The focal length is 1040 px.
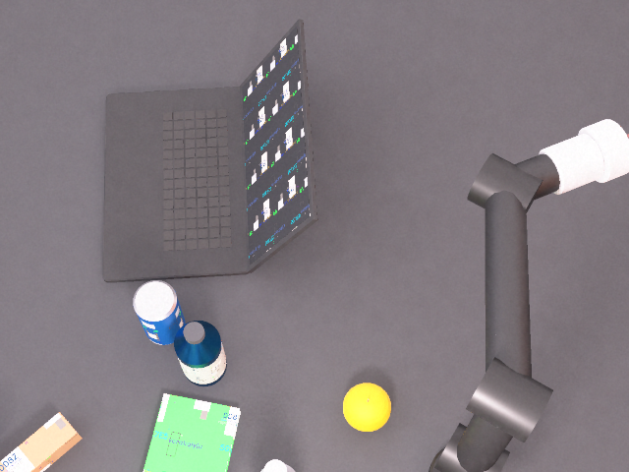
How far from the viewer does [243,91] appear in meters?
1.825

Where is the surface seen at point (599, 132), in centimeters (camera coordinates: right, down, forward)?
(39.4, -14.4, 144.3)

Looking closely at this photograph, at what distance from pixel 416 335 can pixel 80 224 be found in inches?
23.21

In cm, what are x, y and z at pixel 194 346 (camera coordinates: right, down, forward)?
(-17.5, 16.0, 151.0)

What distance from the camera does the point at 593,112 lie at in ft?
6.018

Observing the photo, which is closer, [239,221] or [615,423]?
[615,423]

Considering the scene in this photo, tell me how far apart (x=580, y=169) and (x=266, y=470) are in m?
0.588

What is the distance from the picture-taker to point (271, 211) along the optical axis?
165.3cm

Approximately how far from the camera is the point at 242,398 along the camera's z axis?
162.6cm

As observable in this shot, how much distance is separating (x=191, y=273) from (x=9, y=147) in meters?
0.407

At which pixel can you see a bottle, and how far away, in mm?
[200,353], 1519 mm

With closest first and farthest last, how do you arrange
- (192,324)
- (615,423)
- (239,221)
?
1. (192,324)
2. (615,423)
3. (239,221)

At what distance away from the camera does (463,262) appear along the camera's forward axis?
5.640 ft

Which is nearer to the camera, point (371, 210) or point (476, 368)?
point (476, 368)

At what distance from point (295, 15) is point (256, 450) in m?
0.806

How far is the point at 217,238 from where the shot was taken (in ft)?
5.656

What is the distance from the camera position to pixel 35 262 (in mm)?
1720

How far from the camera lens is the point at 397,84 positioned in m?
1.859
